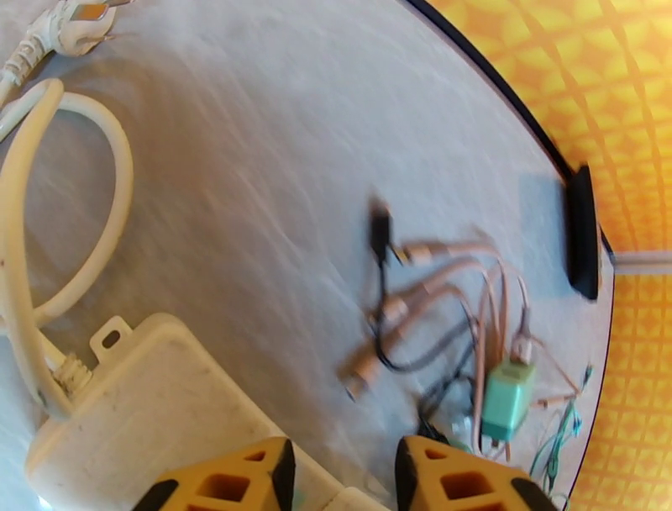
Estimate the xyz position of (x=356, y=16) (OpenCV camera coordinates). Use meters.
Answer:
(0.010, -0.145, 0.162)

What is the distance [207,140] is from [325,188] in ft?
0.178

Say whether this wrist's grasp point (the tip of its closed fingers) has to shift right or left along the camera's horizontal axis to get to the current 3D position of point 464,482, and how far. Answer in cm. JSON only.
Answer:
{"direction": "right", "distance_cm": 2.8}

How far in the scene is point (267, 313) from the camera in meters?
0.133

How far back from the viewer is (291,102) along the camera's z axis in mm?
139

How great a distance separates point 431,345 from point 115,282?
0.518ft

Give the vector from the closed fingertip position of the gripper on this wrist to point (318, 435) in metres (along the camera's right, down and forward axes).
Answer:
(-0.012, 0.025, 0.055)

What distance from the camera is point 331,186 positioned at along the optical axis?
0.151m

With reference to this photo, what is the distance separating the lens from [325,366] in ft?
0.484

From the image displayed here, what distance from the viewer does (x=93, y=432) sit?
6.8 cm

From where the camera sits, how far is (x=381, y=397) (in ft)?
0.546

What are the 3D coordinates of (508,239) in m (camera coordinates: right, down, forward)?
(0.127, -0.022, 0.244)

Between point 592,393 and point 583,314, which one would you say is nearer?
point 583,314

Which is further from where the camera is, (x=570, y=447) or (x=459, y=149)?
(x=570, y=447)

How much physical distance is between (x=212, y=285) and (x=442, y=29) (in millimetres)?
267

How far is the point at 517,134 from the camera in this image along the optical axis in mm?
267

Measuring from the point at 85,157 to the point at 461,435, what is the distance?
25.6 centimetres

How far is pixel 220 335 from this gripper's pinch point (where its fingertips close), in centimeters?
6.0

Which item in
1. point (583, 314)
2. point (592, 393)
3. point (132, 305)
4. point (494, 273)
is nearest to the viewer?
point (132, 305)

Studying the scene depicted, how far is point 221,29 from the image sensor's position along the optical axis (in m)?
0.118

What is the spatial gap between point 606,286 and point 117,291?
0.693 m

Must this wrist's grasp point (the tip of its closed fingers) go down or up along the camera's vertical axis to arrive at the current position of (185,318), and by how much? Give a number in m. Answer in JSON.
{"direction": "up", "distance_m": 0.031}

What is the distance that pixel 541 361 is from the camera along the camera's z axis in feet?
0.948

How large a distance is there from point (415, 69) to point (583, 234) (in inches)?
10.19

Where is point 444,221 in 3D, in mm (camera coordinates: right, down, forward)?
(60, -28, 196)

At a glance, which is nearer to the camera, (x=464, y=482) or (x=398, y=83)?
(x=464, y=482)

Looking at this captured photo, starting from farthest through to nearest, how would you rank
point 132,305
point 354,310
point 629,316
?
point 629,316 > point 354,310 > point 132,305
